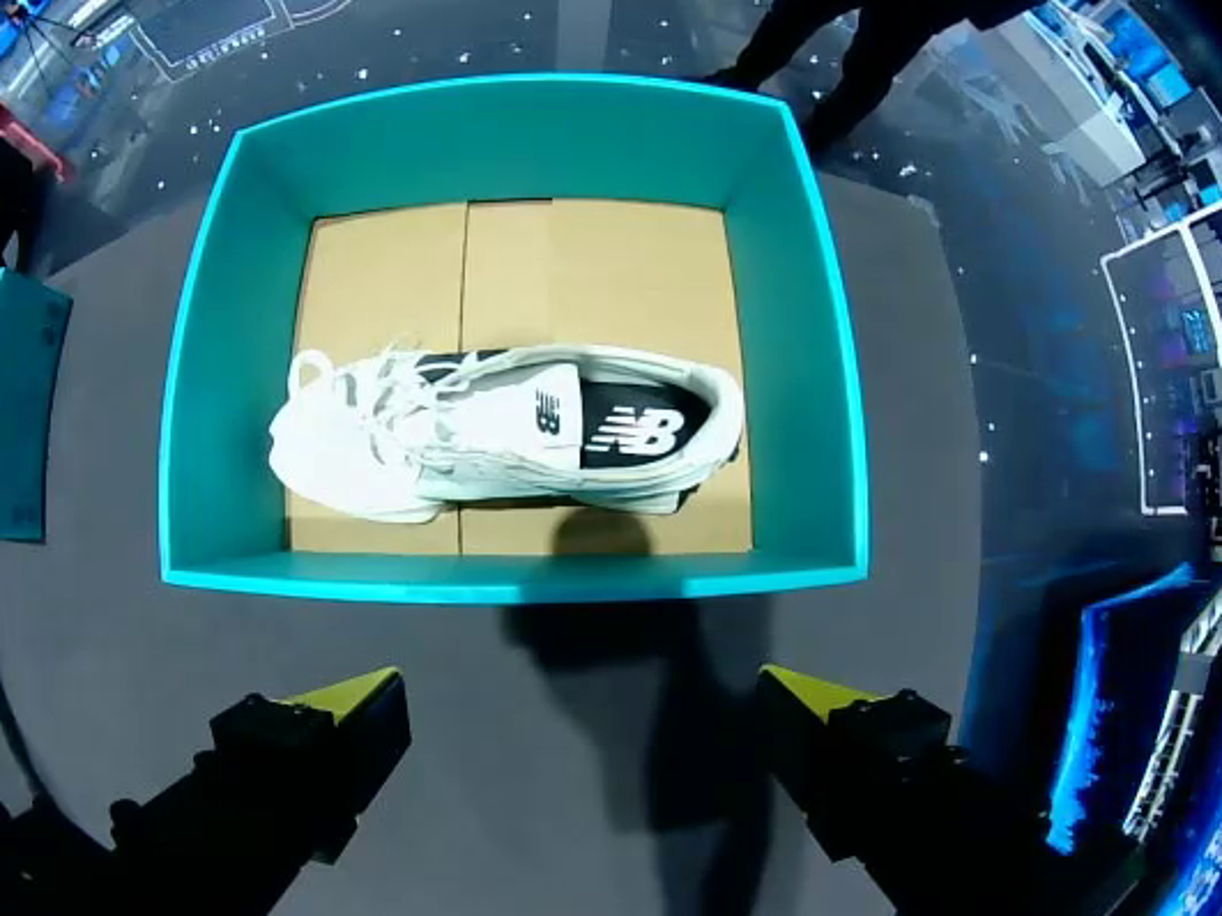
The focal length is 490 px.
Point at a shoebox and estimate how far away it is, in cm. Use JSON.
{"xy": [495, 212], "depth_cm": 33.9}
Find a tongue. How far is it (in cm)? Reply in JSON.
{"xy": [521, 410], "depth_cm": 24.0}
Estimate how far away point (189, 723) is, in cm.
31.7
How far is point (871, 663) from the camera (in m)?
0.35
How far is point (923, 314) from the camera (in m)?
0.37
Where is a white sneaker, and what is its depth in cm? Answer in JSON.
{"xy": [394, 433], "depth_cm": 23.8}
